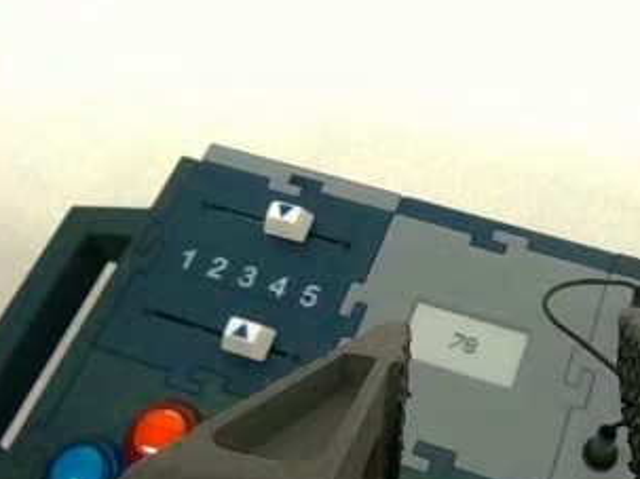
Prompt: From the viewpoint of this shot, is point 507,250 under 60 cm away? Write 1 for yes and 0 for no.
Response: 1

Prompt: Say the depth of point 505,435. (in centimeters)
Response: 34.4 cm.

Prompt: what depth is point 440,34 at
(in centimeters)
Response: 56.0 cm.

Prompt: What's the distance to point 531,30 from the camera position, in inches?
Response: 21.6 in.

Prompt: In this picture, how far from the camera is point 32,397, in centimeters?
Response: 41.3 cm.

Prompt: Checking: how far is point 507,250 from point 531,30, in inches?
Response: 8.7 in.

